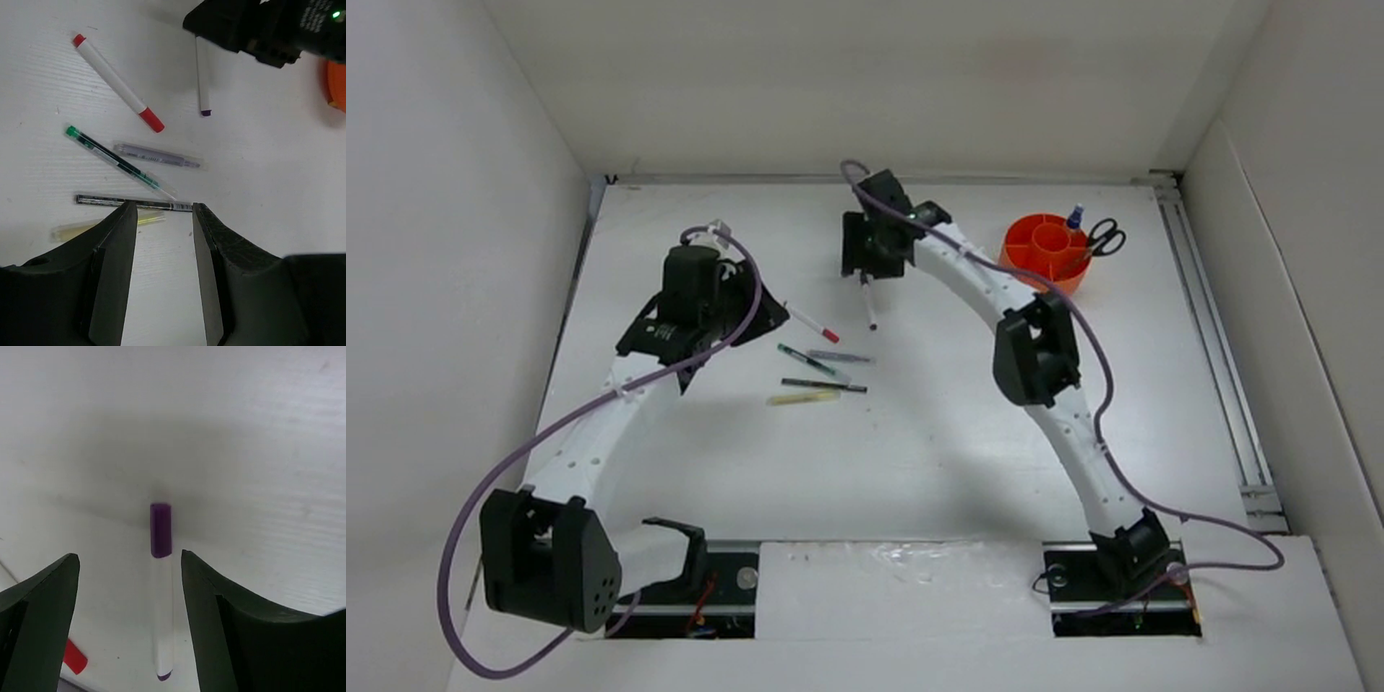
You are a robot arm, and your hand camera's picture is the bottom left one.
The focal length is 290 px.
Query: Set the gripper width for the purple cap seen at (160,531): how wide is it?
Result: roughly 12 mm
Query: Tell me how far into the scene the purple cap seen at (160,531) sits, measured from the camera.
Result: I'd estimate 165 mm.
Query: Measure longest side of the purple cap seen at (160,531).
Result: Around 32 mm long.
